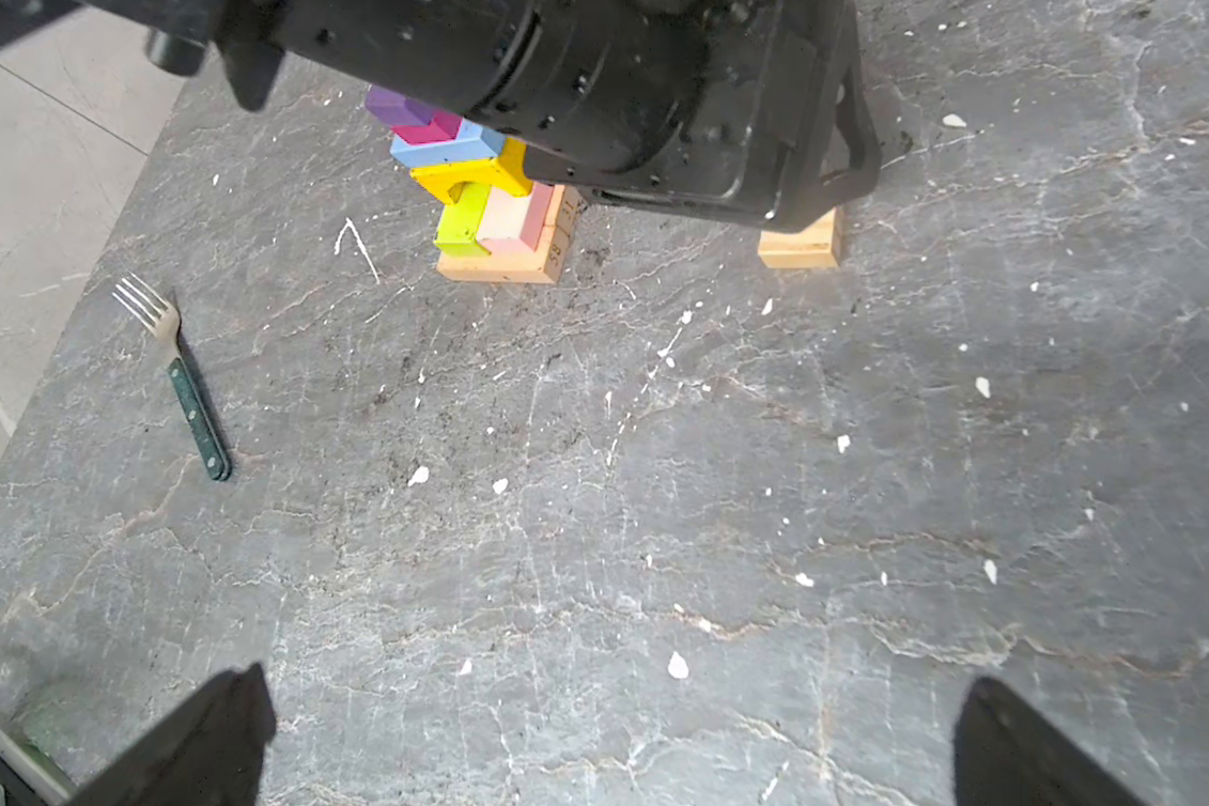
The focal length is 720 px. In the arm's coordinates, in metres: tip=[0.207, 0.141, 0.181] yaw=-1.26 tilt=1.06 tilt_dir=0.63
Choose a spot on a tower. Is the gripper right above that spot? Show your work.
Tower: at (498, 198)
Where the gripper would land: (866, 714)
Gap right in the image: about -0.137 m
Gap up in the image: about 0.217 m
Image right, in the arm's axes = (cos(yaw), sin(yaw)) = (cos(-1.26), sin(-1.26)) = (0.306, -0.952)
Image up, in the arm's axes = (-sin(yaw), cos(yaw)) = (0.952, 0.306)
Move = gap right * image right + gap up * image up = -0.137 * (0.306, -0.952) + 0.217 * (0.952, 0.306) = (0.165, 0.197) m
Target = tip + move = (0.207, 0.141) + (0.165, 0.197) = (0.372, 0.338) m
Distance to move = sqrt(0.165^2 + 0.197^2) = 0.257 m
Lined up (within 0.02 m)? 0.257 >= 0.02, so no
